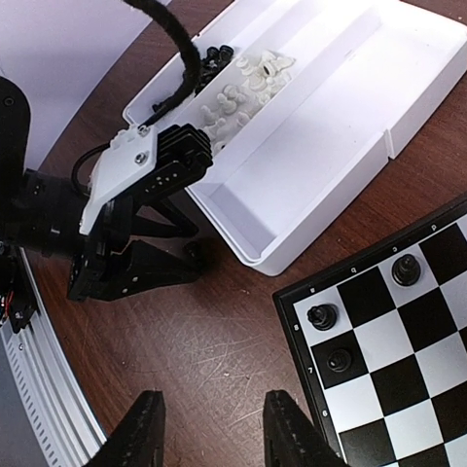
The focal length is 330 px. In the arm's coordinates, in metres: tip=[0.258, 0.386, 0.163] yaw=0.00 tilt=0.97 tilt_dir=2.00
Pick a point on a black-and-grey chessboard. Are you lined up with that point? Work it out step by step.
Black-and-grey chessboard: at (418, 389)
Where the gripper would land if lowered straight down: (319, 383)
Offset right in the picture ≈ 0.065 m
Offset up in the picture ≈ -0.013 m
Picture right, in the arm's axes = (cos(yaw), sin(yaw)) = (cos(0.00), sin(0.00)) = (1.000, 0.000)
Picture up, in the arm's axes = (-sin(yaw), cos(yaw)) = (0.000, 1.000)
Move = offset right × picture right + offset up × picture up = 0.065 × (1.000, 0.000) + (-0.013) × (0.000, 1.000) = (0.065, -0.013) m
New position = tip + move = (0.258, 0.386) + (0.065, -0.013) = (0.323, 0.373) m
Distance to move = √(0.065² + (-0.013)²) = 0.066 m
Lined up (within 0.02 m)? 0.066 ≥ 0.02, so no
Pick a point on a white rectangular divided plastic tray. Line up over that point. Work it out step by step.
White rectangular divided plastic tray: at (377, 65)
Where the gripper would land if lowered straight down: (319, 383)
Offset right in the picture ≈ 0.102 m
Offset up in the picture ≈ 0.256 m
Picture right, in the arm's axes = (cos(yaw), sin(yaw)) = (cos(0.00), sin(0.00)) = (1.000, 0.000)
Picture up, in the arm's axes = (-sin(yaw), cos(yaw)) = (0.000, 1.000)
Move = offset right × picture right + offset up × picture up = 0.102 × (1.000, 0.000) + 0.256 × (0.000, 1.000) = (0.102, 0.256) m
New position = tip + move = (0.258, 0.386) + (0.102, 0.256) = (0.360, 0.642) m
Distance to move = √(0.102² + 0.256²) = 0.276 m
Lined up before moving (within 0.02 m)? 0.276 ≥ 0.02, so no
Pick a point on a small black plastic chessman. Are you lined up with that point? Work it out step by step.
Small black plastic chessman: at (405, 269)
Where the gripper would land if lowered straight down: (319, 383)
Offset right in the picture ≈ 0.066 m
Offset up in the picture ≈ 0.062 m
Picture right, in the arm's axes = (cos(yaw), sin(yaw)) = (cos(0.00), sin(0.00)) = (1.000, 0.000)
Picture up, in the arm's axes = (-sin(yaw), cos(yaw)) = (0.000, 1.000)
Move = offset right × picture right + offset up × picture up = 0.066 × (1.000, 0.000) + 0.062 × (0.000, 1.000) = (0.066, 0.062) m
New position = tip + move = (0.258, 0.386) + (0.066, 0.062) = (0.324, 0.448) m
Distance to move = √(0.066² + 0.062²) = 0.091 m
Lined up (within 0.02 m)? 0.091 ≥ 0.02, so no
